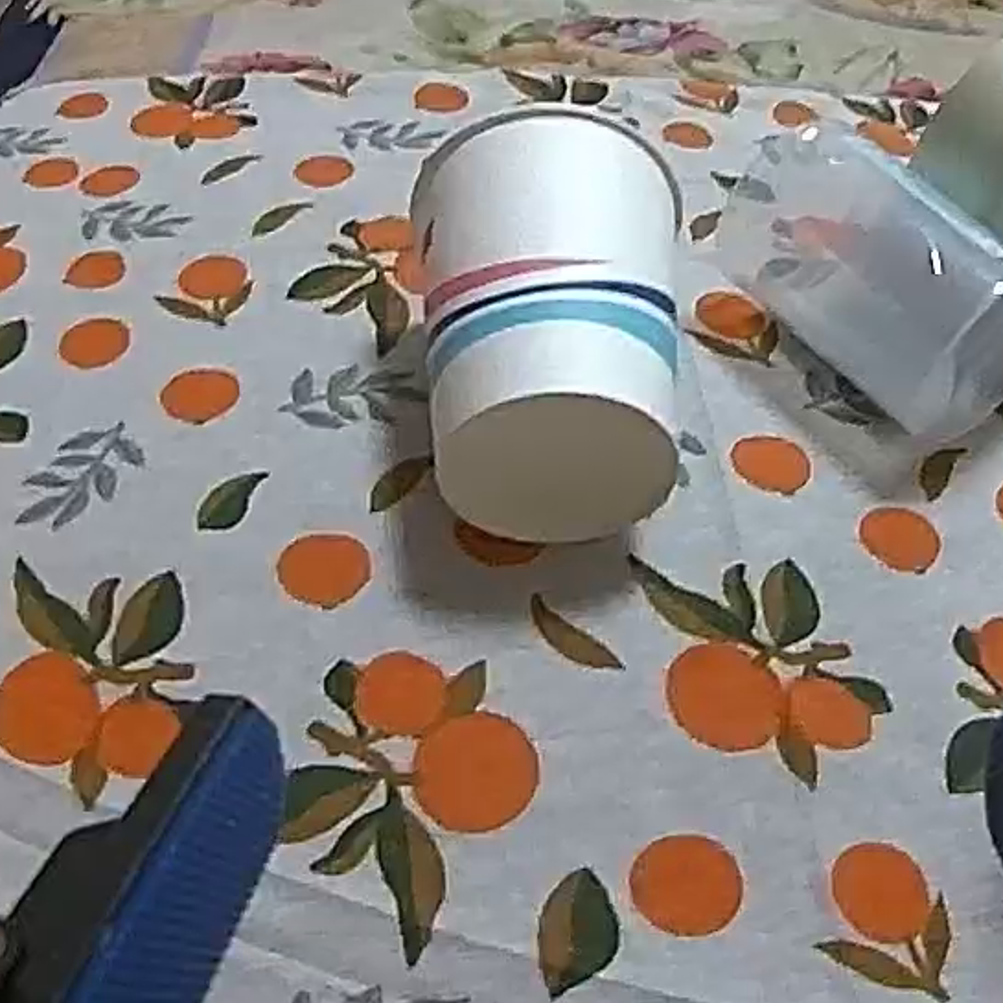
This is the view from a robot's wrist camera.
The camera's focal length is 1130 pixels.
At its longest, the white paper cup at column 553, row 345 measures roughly 10.6 cm.
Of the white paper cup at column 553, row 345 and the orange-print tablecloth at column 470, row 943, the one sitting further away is the white paper cup.
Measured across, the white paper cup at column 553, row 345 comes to 5.7 cm.
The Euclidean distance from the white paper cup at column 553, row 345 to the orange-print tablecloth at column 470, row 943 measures 11.5 cm.
